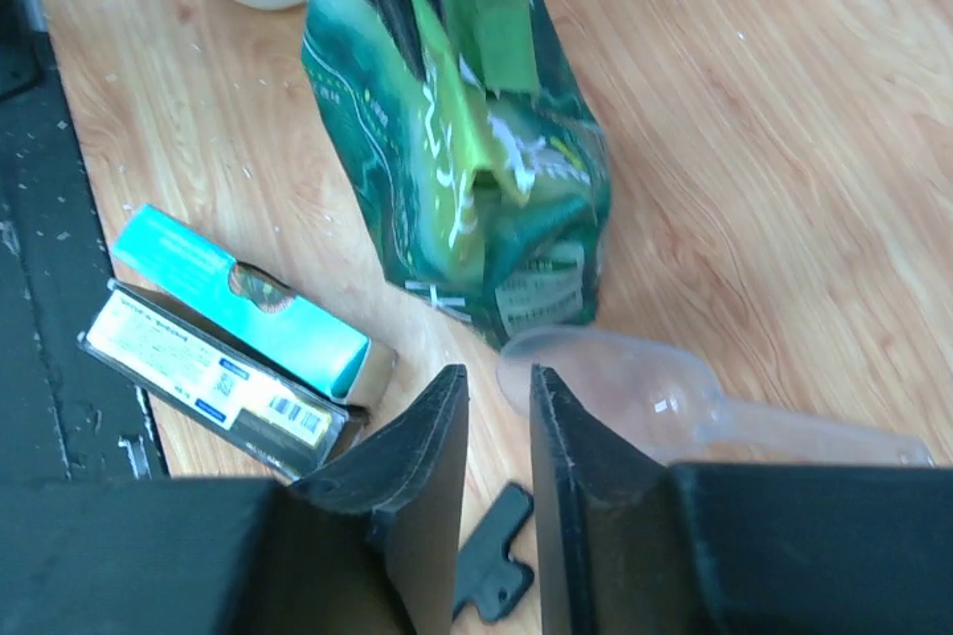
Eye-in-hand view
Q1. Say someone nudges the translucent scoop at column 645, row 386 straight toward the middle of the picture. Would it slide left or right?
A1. left

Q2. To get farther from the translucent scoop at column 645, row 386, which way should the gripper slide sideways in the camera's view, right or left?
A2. left

